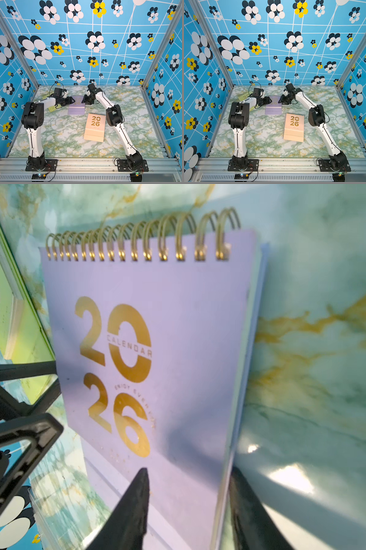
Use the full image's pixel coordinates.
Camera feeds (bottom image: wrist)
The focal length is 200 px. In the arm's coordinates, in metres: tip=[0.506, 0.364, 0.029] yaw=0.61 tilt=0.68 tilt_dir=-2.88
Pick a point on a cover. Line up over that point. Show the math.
Cover: at (163, 327)
Going straight down, the gripper lands at: (188, 475)
Gap right in the picture: about -0.010 m
Gap up in the picture: about 0.066 m
Picture right, in the arm's axes = (cos(yaw), sin(yaw)) = (cos(0.61), sin(0.61)) = (0.820, 0.573)
Picture up, in the arm's axes = (-sin(yaw), cos(yaw)) = (-0.573, 0.820)
Move = gap right * picture right + gap up * picture up = -0.010 * (0.820, 0.573) + 0.066 * (-0.573, 0.820) = (-0.046, 0.048) m
New position = tip + move = (0.506, 0.364) + (-0.046, 0.048) = (0.460, 0.412) m
Distance to move = sqrt((-0.046)^2 + 0.048^2) = 0.066 m
Lined up before moving (within 0.02 m)? 0.066 >= 0.02, so no
